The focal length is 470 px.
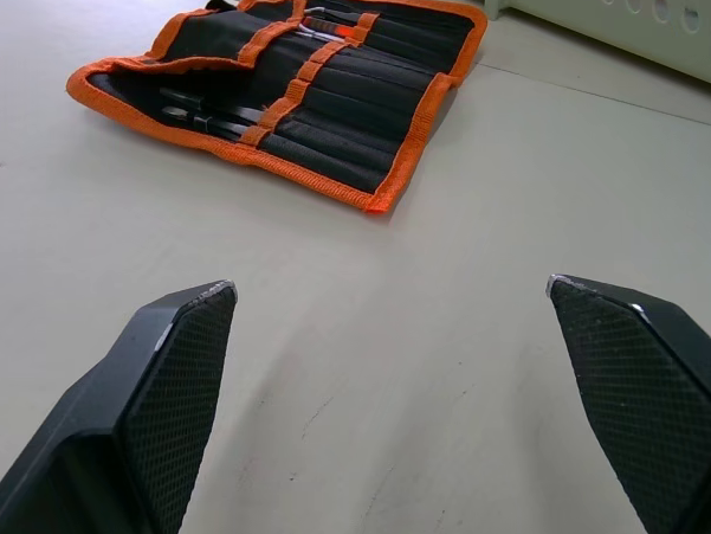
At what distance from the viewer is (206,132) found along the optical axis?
0.634 ft

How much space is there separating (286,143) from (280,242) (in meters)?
0.049

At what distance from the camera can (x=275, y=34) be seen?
230 mm

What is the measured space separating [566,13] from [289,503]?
0.305 meters

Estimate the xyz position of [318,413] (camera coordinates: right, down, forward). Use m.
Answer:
(-0.010, 0.040, 0.126)

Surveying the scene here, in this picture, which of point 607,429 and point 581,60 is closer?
point 607,429

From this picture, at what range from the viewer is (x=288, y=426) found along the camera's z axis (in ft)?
0.404

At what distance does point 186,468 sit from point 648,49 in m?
0.309

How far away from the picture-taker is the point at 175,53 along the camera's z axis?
228 millimetres

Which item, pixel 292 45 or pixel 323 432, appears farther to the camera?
pixel 292 45

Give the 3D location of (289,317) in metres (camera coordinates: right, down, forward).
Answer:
(-0.021, 0.016, 0.144)

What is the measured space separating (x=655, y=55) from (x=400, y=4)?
148 mm

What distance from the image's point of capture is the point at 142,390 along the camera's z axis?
2.38 inches

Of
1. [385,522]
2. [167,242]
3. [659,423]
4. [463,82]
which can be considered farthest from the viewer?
[463,82]

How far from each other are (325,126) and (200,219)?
2.70 inches

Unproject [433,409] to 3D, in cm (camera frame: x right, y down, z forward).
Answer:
(2.1, 3.9, 12.7)

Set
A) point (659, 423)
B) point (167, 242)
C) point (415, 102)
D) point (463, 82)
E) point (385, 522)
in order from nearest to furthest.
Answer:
point (659, 423)
point (385, 522)
point (167, 242)
point (415, 102)
point (463, 82)

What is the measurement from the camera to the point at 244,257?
0.158 metres

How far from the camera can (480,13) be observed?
0.875 feet

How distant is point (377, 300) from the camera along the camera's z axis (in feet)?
0.491

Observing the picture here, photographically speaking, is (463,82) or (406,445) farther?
(463,82)

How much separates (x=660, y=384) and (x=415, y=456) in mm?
67

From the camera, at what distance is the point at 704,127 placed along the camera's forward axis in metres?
0.223
